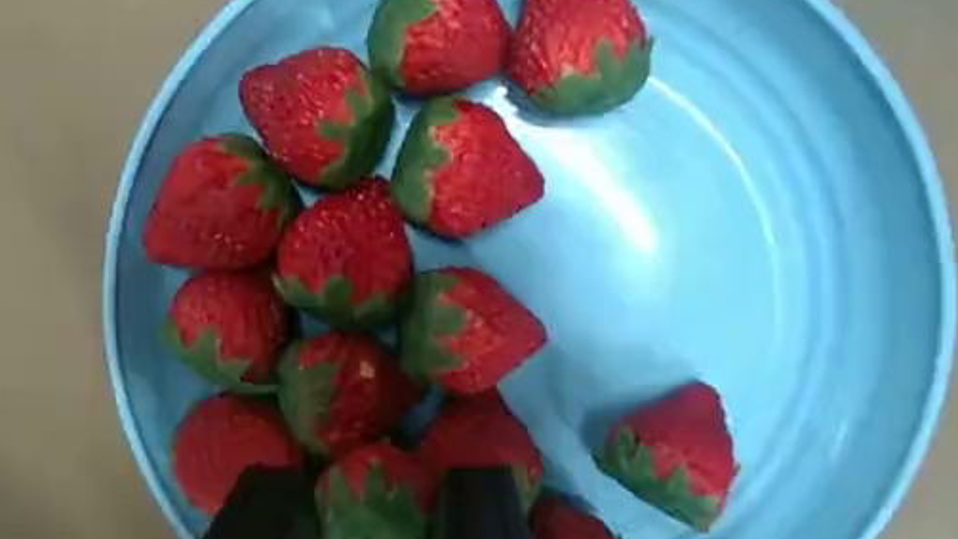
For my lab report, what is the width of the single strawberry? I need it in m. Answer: 0.028 meters
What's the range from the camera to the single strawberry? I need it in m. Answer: 0.169 meters
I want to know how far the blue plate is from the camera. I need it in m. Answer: 0.185 meters
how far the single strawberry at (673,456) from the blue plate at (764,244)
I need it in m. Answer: 0.059 meters
